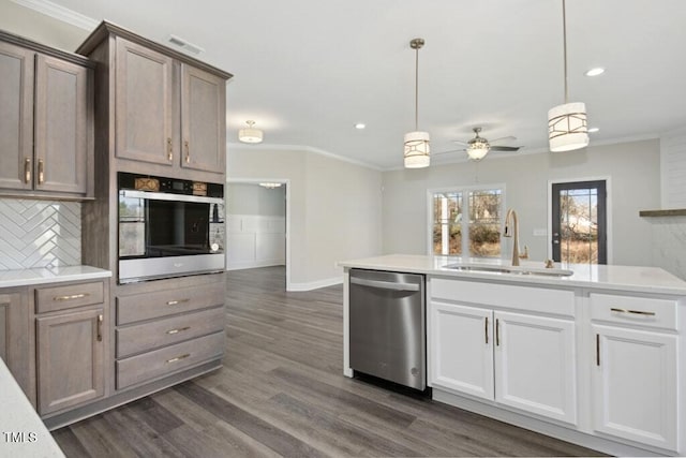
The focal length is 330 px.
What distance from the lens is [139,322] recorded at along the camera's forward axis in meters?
2.25

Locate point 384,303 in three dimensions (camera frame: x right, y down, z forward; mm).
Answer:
(302, 541, 2422)

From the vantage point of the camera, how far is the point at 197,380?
2576 mm

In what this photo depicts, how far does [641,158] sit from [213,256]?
6737mm

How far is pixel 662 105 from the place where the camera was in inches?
164

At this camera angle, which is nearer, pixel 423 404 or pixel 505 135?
pixel 423 404

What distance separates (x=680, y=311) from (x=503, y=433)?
43.0 inches

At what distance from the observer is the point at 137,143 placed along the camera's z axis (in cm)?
227

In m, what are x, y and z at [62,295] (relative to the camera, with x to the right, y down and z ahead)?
(-1.65, 0.39, 1.95)

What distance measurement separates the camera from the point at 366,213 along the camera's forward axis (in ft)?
25.8

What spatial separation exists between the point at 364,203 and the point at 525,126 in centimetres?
374

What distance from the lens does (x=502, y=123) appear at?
4.88m

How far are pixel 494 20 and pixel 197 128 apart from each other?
2.41 meters

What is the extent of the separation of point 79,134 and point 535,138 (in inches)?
243

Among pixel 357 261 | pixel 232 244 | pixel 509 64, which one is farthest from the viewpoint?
pixel 232 244

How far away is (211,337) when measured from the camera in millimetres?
2662

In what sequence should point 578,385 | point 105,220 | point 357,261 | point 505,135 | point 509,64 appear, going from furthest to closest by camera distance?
point 505,135 > point 509,64 > point 357,261 > point 105,220 > point 578,385

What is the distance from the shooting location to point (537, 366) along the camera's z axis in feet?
6.14

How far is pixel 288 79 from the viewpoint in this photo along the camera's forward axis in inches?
136

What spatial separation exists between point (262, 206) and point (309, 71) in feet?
22.2

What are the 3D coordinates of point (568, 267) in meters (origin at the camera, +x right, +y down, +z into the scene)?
(1.58, 0.27, 2.31)

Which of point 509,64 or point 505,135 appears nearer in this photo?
point 509,64

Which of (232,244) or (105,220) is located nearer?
(105,220)
